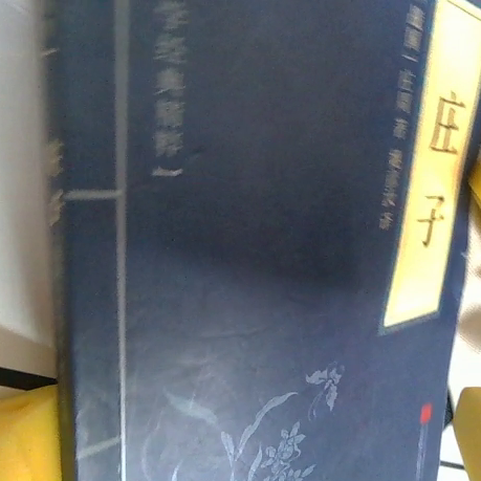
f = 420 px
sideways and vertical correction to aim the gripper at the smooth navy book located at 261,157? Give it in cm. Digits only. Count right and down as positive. (-0.2, -5.2)
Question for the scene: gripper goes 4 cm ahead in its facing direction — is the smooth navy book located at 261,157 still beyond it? No.
